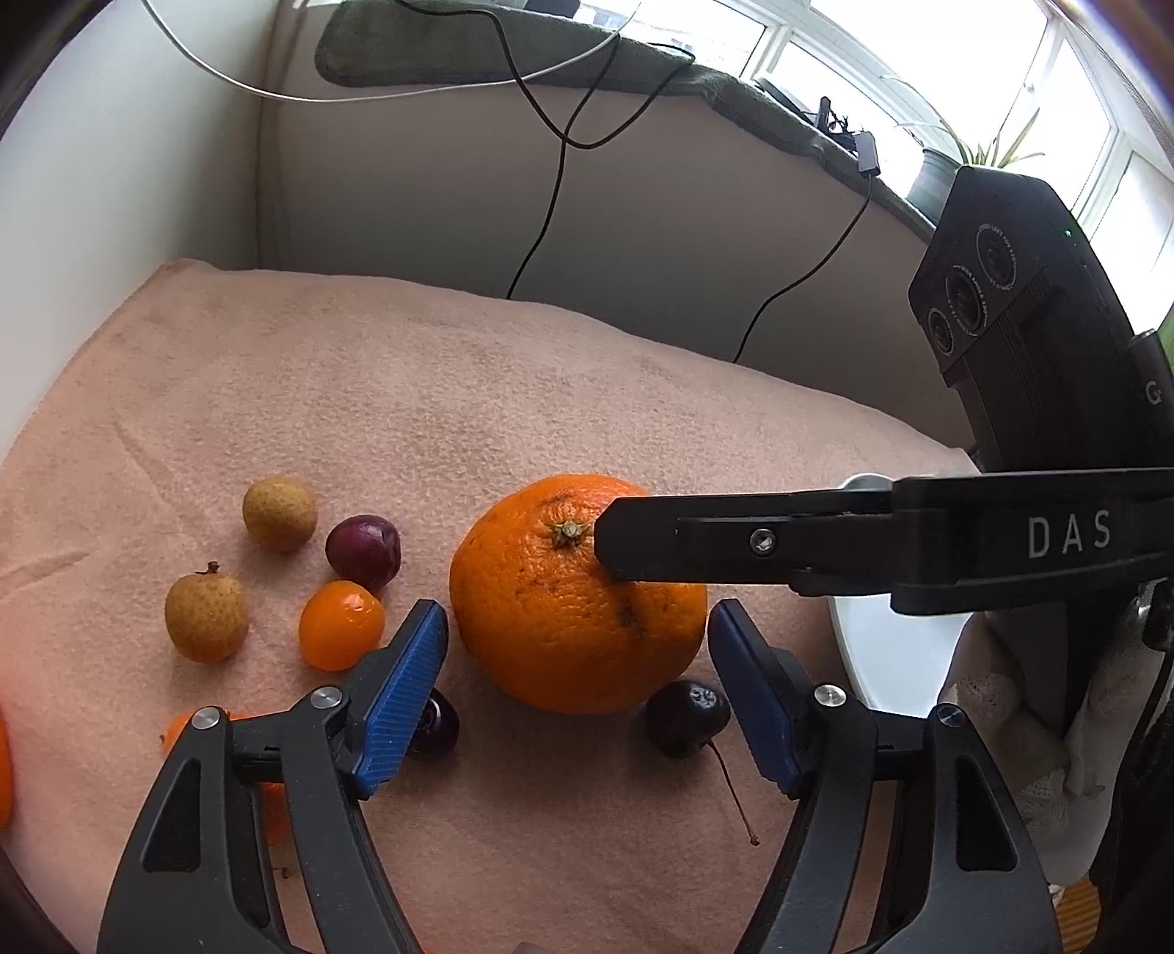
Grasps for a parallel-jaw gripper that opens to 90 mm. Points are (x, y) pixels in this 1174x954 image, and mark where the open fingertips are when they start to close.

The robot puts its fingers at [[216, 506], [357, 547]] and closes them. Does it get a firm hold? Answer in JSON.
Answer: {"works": false, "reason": "blocked"}

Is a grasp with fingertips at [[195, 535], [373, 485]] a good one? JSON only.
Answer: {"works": true}

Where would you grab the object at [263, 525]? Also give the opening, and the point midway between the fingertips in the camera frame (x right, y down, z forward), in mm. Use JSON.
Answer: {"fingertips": [[273, 474], [299, 580]], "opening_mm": 44, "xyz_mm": [-99, 12, 128]}

